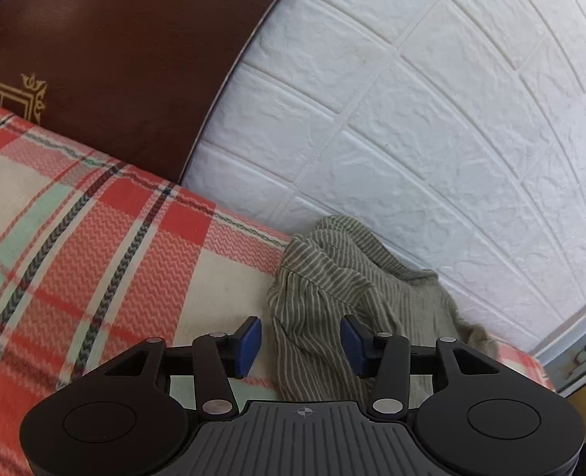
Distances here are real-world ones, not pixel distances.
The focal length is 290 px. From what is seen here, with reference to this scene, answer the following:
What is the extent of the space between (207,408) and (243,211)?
22.7 centimetres

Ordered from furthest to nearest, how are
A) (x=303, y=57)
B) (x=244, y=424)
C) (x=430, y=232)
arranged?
(x=430, y=232)
(x=303, y=57)
(x=244, y=424)

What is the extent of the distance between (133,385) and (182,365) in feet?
0.076

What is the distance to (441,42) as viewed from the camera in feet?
0.575

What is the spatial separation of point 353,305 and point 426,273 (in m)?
0.122

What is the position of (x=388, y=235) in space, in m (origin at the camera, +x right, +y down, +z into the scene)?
(0.100, -0.003, 0.294)

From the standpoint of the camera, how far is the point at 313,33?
0.591 ft

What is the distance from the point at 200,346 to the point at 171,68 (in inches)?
7.65

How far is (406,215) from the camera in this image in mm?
279

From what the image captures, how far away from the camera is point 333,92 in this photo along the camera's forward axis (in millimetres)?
210

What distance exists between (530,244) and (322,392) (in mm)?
355

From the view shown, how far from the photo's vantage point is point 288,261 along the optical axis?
193 millimetres

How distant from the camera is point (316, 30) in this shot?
17.9 centimetres

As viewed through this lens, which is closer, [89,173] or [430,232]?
[89,173]

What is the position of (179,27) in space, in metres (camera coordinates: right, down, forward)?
(-0.083, -0.154, 0.158)

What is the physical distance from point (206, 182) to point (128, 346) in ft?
0.565

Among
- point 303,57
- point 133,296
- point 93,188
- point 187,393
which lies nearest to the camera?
point 187,393

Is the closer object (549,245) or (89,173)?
(89,173)

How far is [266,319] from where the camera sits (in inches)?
6.78

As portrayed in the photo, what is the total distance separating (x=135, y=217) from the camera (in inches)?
6.93

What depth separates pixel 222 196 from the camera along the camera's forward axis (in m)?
0.266

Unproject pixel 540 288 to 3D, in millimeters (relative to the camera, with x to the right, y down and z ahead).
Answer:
(417, 78, 355)

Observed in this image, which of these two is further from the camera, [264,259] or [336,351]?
[264,259]
